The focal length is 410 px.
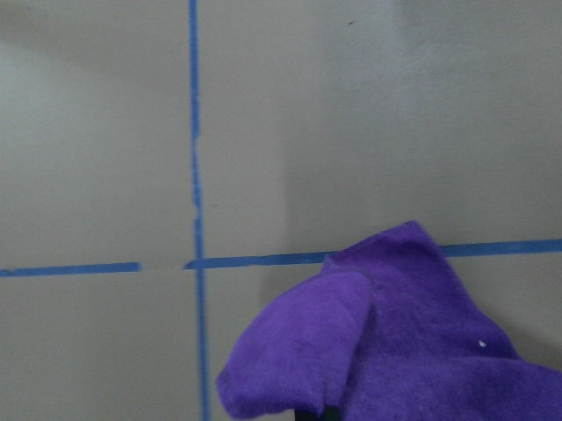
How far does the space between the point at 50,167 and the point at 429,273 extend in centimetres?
44.3

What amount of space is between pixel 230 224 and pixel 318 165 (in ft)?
0.34

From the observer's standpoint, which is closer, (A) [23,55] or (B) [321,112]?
(B) [321,112]

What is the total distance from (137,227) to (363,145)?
0.25 metres

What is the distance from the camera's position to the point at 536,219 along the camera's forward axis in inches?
12.49

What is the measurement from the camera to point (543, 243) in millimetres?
314

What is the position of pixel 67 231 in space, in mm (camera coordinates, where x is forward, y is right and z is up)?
(471, -249, -27)

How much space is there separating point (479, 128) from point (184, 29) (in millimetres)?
320

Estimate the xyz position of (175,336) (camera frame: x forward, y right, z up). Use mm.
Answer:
(410, -108, -129)

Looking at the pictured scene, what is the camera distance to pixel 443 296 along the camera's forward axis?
327 millimetres

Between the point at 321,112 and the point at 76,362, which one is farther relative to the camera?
the point at 76,362

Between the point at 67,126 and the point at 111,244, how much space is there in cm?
16.0

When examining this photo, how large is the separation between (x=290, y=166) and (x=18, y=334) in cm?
38.4

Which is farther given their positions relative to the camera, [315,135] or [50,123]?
[50,123]

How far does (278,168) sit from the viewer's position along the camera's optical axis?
0.39 meters

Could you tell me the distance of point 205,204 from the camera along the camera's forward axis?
0.41 meters

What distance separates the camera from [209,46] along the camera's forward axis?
433 millimetres

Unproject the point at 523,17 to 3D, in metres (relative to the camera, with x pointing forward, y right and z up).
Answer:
(0.336, 0.201, 0.160)

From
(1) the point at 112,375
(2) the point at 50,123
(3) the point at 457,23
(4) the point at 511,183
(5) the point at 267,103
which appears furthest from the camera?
(2) the point at 50,123

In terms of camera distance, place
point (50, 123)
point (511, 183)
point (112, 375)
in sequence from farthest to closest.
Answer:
point (50, 123)
point (112, 375)
point (511, 183)

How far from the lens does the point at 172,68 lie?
0.45 metres

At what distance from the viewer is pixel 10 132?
0.52m

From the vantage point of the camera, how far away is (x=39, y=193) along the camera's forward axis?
1.614ft
